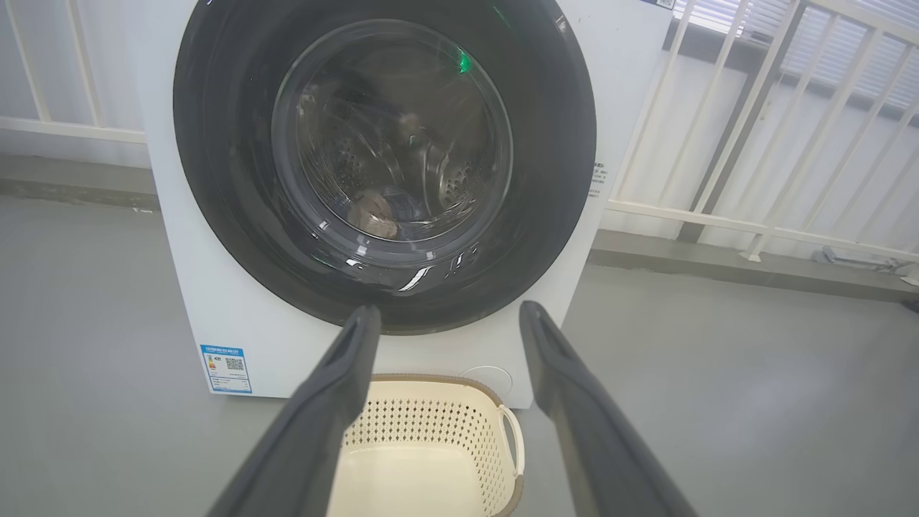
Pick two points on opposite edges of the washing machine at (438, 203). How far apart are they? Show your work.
True size ≈ 55.5 cm
Edge pixels: (161, 203), (604, 203)
Size in the image = 604 - 161 = 443 px
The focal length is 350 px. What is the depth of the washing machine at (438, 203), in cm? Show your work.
Depth = focal length · true size / size in the image = 350 · 55.5 / 443 = 43.8 cm
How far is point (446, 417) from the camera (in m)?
0.57
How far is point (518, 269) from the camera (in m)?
0.46
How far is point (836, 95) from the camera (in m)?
1.13
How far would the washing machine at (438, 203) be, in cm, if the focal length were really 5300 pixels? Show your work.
Depth = focal length · true size / size in the image = 5300 · 55.5 / 443 = 664.0 cm
